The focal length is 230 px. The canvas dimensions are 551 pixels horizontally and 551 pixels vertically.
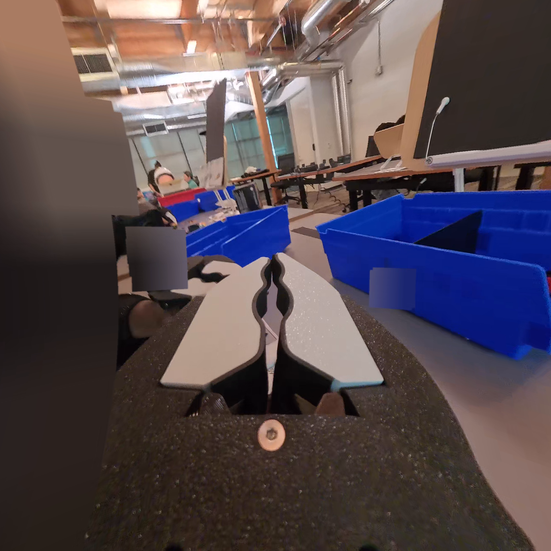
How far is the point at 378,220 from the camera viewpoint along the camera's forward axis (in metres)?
0.452

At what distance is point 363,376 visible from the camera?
6.5 cm

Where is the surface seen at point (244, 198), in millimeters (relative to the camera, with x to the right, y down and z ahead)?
(-123, -305, 916)

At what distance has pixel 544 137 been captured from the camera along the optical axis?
284mm

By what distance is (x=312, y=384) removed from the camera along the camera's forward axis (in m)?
0.068

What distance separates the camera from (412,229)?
45.8cm

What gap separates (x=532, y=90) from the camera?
0.948ft

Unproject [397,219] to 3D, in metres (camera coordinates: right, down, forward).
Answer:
(0.247, -0.114, 0.469)

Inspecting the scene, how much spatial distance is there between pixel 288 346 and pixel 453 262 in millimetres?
217

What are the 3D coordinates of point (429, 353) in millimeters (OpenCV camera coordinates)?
(163, 83, 245)

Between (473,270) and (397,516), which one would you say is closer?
(397,516)

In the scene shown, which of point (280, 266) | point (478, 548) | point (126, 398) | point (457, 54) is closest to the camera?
point (478, 548)

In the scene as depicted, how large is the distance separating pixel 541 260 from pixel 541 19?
290 millimetres

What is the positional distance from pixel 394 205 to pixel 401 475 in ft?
1.629

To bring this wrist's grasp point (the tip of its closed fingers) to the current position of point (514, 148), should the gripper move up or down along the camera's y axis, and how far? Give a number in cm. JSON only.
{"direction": "up", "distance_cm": 15.7}

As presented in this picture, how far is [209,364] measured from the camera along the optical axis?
6.9cm

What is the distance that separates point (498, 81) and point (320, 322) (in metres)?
0.466

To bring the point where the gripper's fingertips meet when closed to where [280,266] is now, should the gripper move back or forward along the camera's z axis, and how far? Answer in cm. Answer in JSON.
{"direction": "back", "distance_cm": 2.9}

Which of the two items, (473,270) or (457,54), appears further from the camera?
(457,54)

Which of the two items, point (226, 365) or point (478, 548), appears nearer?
point (478, 548)

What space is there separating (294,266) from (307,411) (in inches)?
6.31

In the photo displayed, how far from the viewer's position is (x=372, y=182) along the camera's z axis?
2.050 meters

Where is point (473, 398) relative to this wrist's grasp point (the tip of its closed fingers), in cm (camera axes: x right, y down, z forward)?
(16.9, 11.5, 5.3)

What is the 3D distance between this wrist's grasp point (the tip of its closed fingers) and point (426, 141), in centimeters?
43.9

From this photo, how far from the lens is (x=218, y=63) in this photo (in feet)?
13.363

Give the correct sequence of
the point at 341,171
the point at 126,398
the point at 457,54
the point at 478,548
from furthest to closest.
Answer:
the point at 341,171, the point at 457,54, the point at 126,398, the point at 478,548

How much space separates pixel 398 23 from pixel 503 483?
6051 mm
